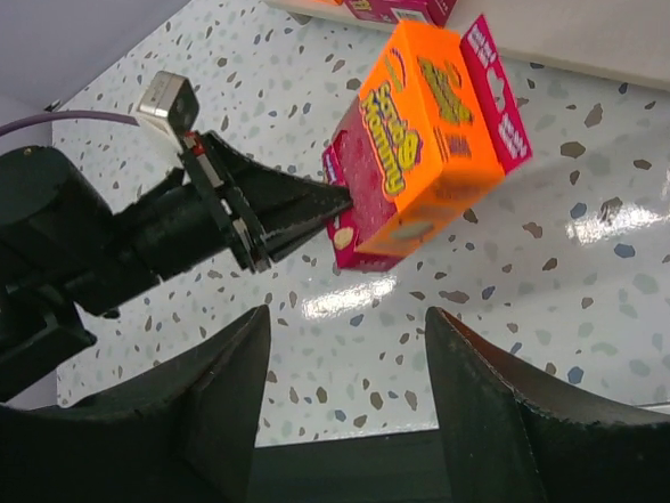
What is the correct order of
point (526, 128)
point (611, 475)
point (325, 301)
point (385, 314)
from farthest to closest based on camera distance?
point (325, 301) > point (385, 314) > point (526, 128) > point (611, 475)

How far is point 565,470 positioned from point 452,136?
0.199 m

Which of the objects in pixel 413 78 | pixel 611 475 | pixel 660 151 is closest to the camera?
pixel 611 475

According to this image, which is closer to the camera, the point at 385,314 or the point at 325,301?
the point at 385,314

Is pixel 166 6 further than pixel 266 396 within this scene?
Yes

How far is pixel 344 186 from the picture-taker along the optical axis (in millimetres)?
337

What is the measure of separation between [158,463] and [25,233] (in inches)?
9.48

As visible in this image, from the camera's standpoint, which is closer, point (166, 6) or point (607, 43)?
point (607, 43)

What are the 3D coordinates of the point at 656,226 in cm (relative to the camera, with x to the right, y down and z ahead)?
(26.7, -2.1, 36.0)

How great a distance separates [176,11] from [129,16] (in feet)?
0.349

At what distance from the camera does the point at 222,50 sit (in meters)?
0.693

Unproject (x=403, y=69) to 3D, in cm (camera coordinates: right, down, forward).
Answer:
(3.8, -10.1, 25.1)

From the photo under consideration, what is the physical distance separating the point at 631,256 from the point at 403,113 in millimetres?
255

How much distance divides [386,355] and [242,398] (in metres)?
0.381

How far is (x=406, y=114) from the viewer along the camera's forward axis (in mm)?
247

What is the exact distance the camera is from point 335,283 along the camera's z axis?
1.720ft

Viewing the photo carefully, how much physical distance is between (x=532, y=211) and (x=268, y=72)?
412mm

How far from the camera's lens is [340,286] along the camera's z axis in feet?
1.705

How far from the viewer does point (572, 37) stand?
1.167ft

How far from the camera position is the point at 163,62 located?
77.6 centimetres

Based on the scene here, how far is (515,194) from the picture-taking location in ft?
1.400

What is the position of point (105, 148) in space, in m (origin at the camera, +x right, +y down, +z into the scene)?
(-0.422, -0.188, 0.839)

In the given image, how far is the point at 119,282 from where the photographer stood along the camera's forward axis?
1.017 feet
